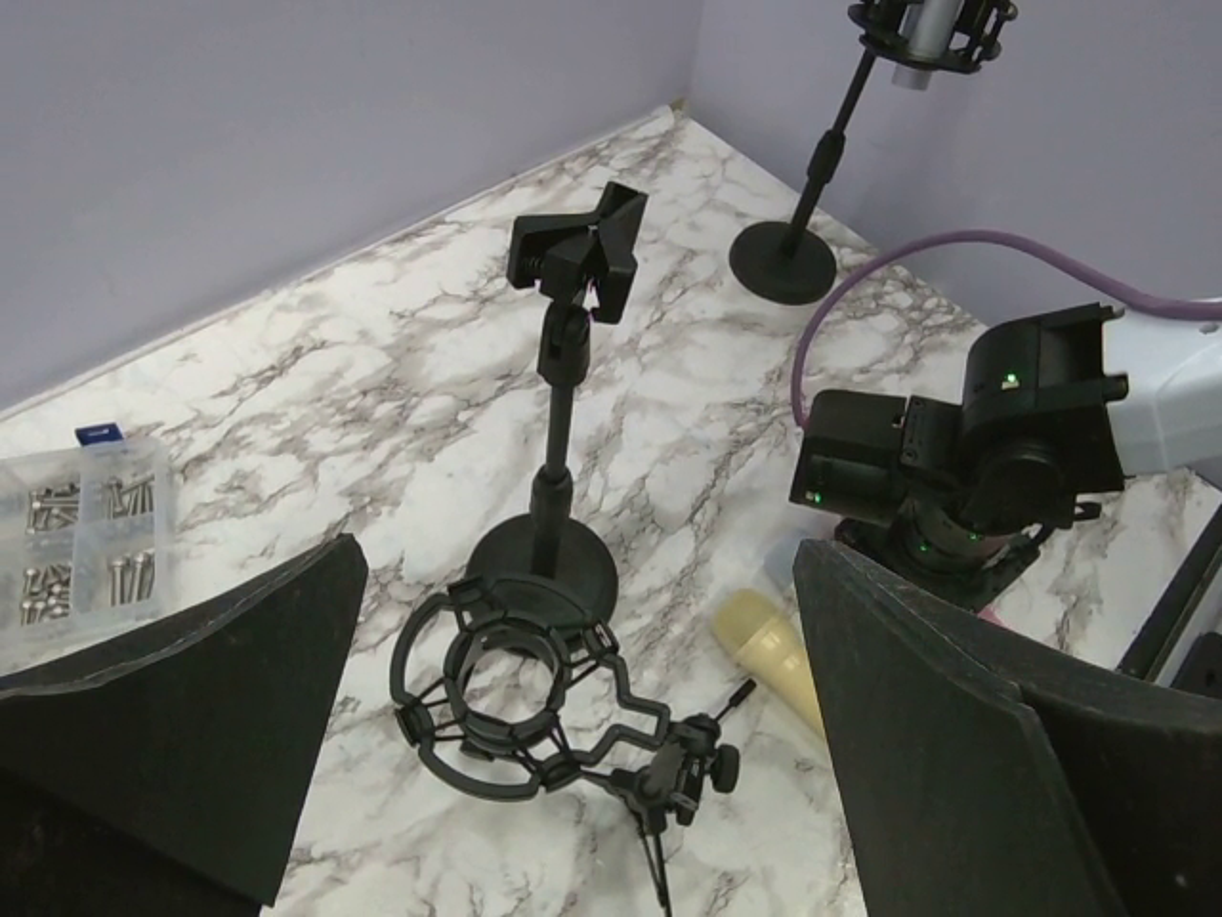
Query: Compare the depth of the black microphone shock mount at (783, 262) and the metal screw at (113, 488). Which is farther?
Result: The black microphone shock mount.
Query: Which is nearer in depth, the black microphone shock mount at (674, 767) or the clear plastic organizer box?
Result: The black microphone shock mount.
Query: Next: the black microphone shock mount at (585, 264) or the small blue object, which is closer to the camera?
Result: The black microphone shock mount.
